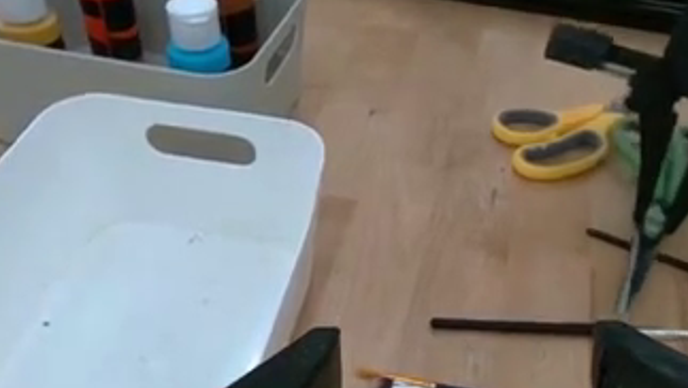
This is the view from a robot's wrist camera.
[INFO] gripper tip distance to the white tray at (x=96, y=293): 11.4 inches
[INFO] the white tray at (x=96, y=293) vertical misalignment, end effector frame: 3.7 inches down
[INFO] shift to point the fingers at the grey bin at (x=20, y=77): 8.8 inches left; 0.1 inches up
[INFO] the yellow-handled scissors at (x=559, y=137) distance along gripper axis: 14.4 inches
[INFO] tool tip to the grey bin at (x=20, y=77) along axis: 11.5 inches
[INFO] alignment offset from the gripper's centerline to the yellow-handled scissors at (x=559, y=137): 3.9 inches right; 1.9 inches down
